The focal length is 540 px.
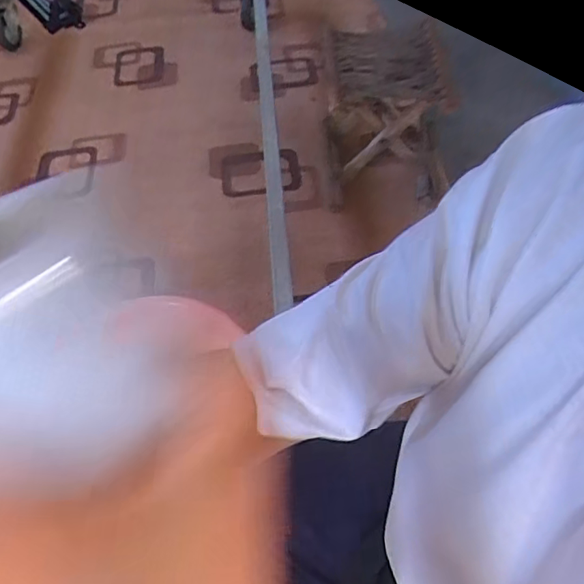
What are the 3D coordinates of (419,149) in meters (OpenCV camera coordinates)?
(0.283, -0.314, 1.186)

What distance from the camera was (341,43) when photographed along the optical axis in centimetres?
101.6

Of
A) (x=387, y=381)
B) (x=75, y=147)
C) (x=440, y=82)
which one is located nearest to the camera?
(x=387, y=381)

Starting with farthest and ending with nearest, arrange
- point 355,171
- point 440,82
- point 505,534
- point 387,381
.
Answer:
point 355,171
point 440,82
point 387,381
point 505,534

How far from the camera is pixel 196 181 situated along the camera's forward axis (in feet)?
4.154

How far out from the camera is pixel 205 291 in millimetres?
1100

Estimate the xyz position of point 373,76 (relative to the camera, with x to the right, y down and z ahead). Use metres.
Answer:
(0.158, -0.418, 1.038)

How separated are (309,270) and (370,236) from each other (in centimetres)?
15.0

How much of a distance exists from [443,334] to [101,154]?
1.421m

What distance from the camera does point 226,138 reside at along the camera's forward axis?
52.99 inches

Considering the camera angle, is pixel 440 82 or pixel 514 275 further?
pixel 440 82

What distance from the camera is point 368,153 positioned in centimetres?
110.9

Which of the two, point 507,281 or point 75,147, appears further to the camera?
point 75,147

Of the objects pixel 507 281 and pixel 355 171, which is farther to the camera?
pixel 355 171

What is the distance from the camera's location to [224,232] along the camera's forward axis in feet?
4.132

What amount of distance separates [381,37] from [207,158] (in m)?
0.505

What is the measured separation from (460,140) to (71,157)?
0.978 m

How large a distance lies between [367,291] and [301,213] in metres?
0.931

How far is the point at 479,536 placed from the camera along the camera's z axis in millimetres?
222

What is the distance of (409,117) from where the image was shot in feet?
3.458

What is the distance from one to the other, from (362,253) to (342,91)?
13.13 inches

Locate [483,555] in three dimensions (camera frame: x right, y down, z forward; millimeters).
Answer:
(79, 109, 221)

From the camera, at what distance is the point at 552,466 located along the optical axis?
0.195 metres
